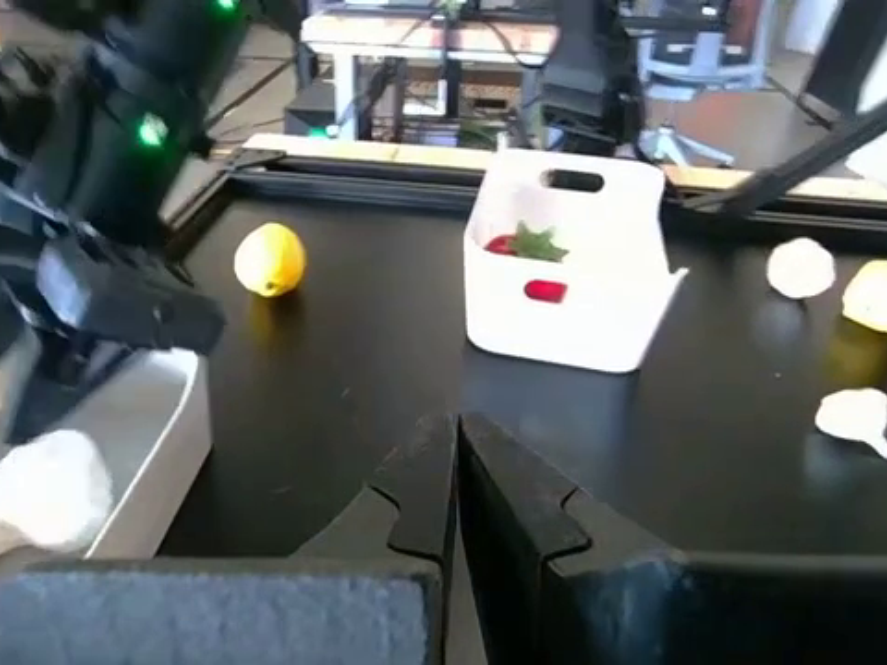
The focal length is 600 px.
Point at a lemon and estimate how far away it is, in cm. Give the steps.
Position in the image: (272, 255)
Edge pixels: (269, 224), (269, 296)
Size in pixels = 296 - 224 = 72 px
True size ≈ 5.7 cm
Distance from the camera = focal length · true size / size in pixels = 600 · 5.7 / 72 = 47.5 cm
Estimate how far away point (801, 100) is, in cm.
343.5
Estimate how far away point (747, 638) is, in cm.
3.5
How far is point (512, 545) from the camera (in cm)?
6.9
